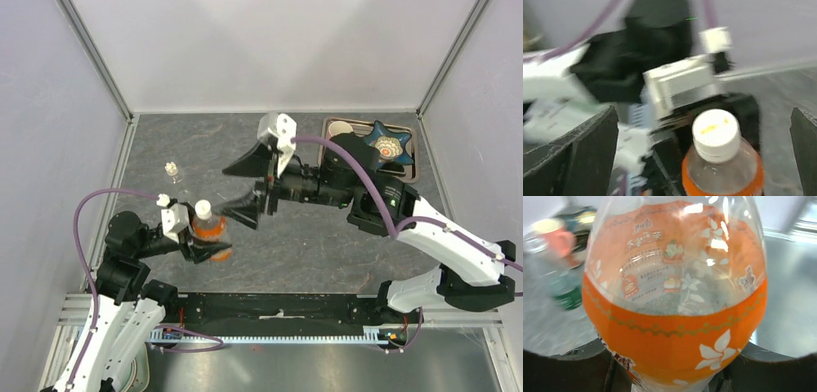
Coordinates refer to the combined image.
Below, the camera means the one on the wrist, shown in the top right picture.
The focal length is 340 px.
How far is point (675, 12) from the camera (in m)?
0.313
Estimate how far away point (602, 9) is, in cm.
71.7
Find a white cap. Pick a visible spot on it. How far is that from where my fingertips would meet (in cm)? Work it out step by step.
Where the fingertips would meet: at (704, 117), depth: about 14.9 cm
White cap: at (716, 133), depth: about 21.4 cm
Forward = object depth - fingertip depth = 21.4 - 14.9 = 6.5 cm
Right of the fingertips: about 0.7 cm
Down from the fingertips: about 1.9 cm
Distance = sqrt(forward^2 + right^2 + down^2) = sqrt(6.5^2 + 0.7^2 + 1.9^2) = 6.8 cm
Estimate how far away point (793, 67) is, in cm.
83.0
